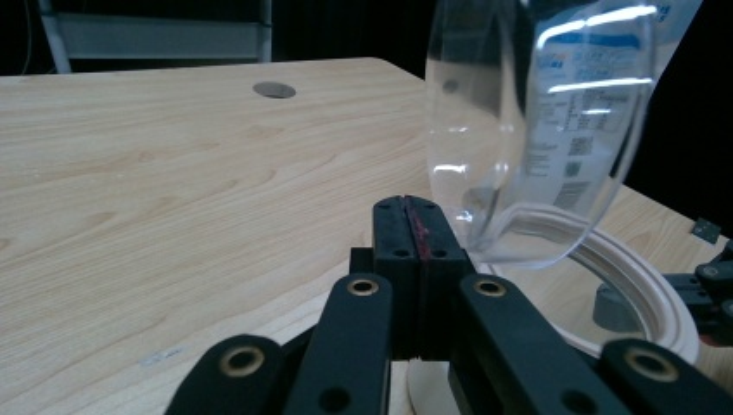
Tell me which of the lid at (x=678, y=312) and pixel (x=460, y=298) sits nearer to the lens.
Answer: Pixel (x=460, y=298) is closer.
Depth reading at pixel (x=241, y=381)? Roughly is fine.
Answer: About 5 centimetres.
is pixel (x=168, y=178) closer than 20 centimetres to the camera
Answer: No
